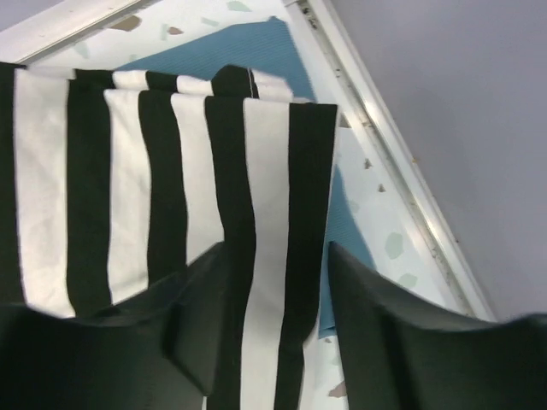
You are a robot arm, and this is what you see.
[request] Is the cloth near (261,46) rightward of where the gripper currently is? Return a boolean.
[reply] false
[request] how far do the fingers have to go forward to get to the cloth near (261,46)
(in cm)
[reply] 11.8 cm
